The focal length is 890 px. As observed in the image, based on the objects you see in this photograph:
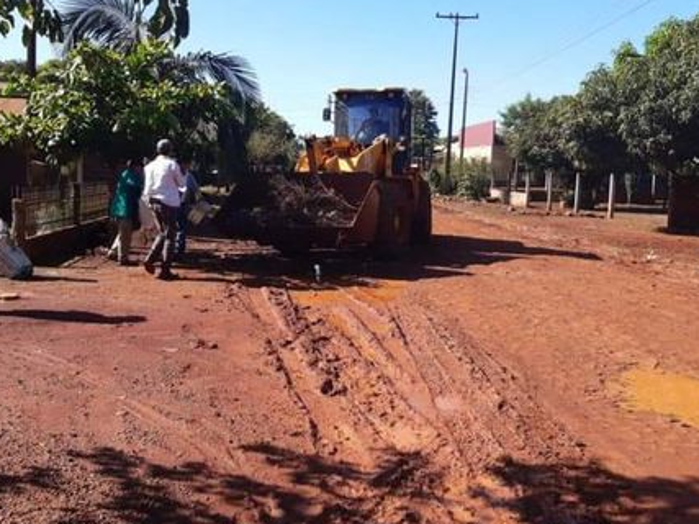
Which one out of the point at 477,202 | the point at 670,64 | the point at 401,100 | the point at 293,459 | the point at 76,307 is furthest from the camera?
the point at 477,202

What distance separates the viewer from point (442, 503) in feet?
14.4

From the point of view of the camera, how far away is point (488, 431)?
5481mm

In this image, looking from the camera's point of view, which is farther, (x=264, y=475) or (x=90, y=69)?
(x=90, y=69)

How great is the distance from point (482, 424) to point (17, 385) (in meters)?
3.07

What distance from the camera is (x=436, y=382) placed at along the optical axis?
664 cm

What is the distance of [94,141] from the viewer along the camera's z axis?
13338mm

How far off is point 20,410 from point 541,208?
36.1 metres

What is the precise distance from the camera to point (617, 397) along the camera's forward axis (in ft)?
21.0

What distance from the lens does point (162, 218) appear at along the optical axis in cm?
1146

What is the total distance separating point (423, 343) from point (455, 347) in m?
0.32

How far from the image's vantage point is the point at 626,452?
5.19 metres

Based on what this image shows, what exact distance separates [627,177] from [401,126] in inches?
1089

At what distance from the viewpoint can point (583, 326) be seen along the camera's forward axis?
903cm

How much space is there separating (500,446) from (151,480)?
6.61ft

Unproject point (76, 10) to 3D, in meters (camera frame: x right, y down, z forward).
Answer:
(-6.16, -5.67, 19.81)

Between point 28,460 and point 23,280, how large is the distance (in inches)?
259

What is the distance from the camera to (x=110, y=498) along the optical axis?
13.8 feet

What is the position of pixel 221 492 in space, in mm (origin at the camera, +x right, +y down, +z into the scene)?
(-633, 1138, 4411)

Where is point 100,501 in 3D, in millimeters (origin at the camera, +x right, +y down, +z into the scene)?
(-1170, 1127, 4167)

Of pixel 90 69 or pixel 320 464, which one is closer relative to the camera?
pixel 320 464

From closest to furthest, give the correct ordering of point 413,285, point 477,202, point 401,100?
point 413,285, point 401,100, point 477,202

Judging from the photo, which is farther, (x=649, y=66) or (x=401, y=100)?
(x=649, y=66)
